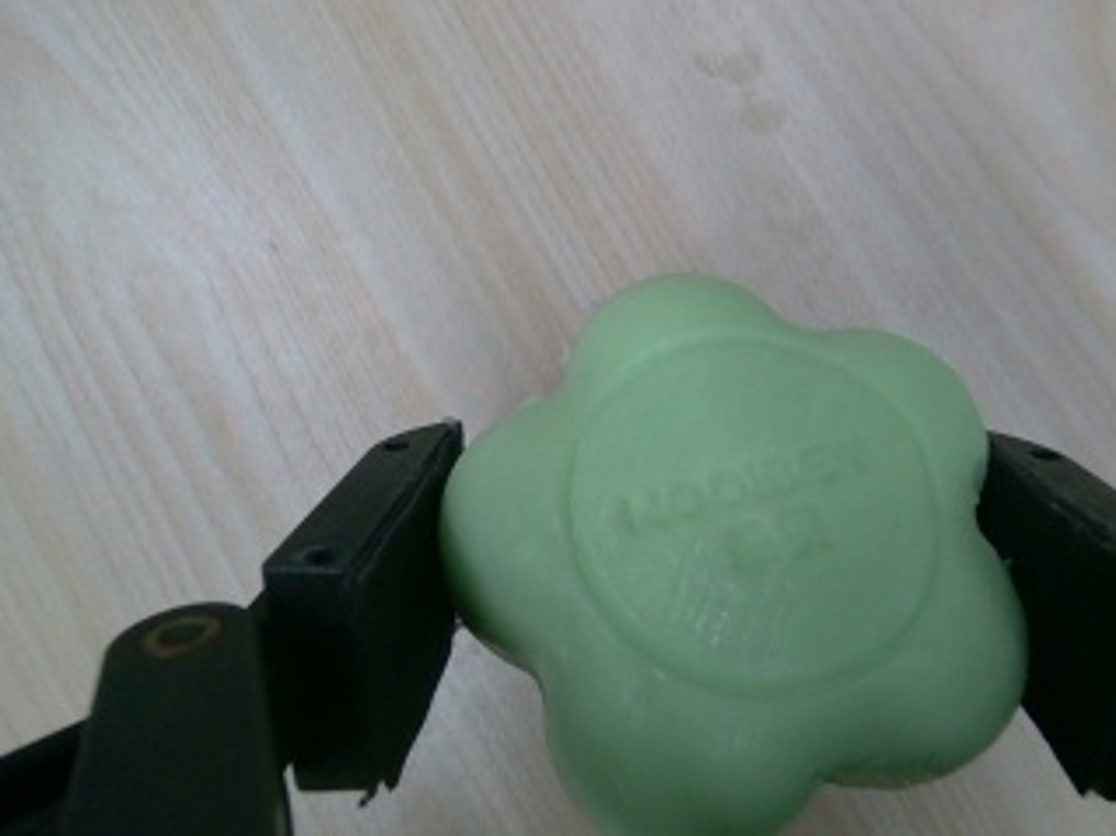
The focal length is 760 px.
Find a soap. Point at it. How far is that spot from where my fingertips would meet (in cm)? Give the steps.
Where the fingertips would meet: pixel (692, 460), depth ~ 11.2 cm
Soap: pixel (652, 571), depth ~ 6.7 cm
Forward = object depth - fingertip depth = 6.7 - 11.2 = -4.5 cm
Right of the fingertips ~ -0.7 cm
Down from the fingertips ~ 0.7 cm
Straight-line distance = sqrt(forward**2 + right**2 + down**2) = sqrt((-4.5)**2 + (-0.7)**2 + 0.7**2) = 4.6 cm
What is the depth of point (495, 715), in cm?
14.1
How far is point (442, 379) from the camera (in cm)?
14.2
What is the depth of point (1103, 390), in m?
0.144
